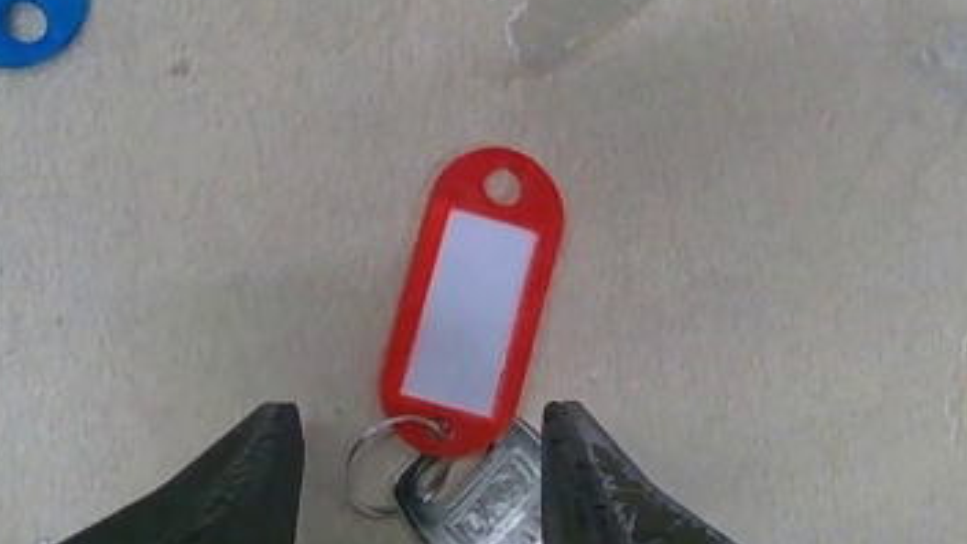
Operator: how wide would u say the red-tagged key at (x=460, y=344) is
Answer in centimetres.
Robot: 2.2
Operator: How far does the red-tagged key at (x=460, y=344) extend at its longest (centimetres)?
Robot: 4.9
